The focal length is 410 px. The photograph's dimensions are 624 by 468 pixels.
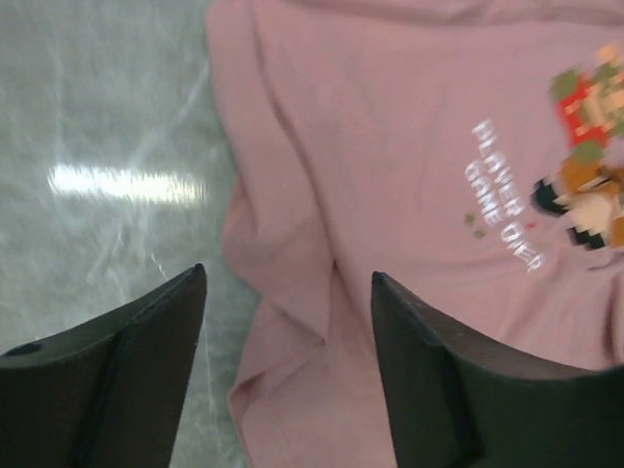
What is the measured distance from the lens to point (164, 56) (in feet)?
0.844

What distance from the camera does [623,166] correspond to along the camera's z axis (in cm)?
36.1

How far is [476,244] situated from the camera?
1.049 ft

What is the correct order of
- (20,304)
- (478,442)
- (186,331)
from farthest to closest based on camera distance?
(20,304) > (186,331) > (478,442)

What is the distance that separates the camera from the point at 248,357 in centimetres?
26.6

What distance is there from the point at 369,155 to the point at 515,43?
164 mm

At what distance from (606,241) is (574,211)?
0.114ft

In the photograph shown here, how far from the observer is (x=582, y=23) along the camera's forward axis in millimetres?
353

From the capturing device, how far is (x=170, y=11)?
0.847ft

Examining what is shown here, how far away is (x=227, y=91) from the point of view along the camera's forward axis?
0.266 metres

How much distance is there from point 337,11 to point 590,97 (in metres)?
0.236

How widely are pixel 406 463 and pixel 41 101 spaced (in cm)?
26.8

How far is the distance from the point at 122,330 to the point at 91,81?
0.217 meters

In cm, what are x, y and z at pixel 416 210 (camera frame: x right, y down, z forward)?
(7.8, -1.7, 30.6)

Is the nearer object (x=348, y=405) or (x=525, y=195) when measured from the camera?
(x=348, y=405)

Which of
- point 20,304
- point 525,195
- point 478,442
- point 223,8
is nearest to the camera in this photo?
point 478,442

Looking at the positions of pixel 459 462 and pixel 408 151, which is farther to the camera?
pixel 408 151

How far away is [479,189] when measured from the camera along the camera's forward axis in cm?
32.1

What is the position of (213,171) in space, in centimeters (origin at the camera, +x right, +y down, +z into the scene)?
(-6.4, -4.1, 26.5)

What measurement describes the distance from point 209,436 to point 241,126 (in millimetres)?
203

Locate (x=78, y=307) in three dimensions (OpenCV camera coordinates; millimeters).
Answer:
(-142, 45, 243)

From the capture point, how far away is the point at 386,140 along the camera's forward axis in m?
0.300
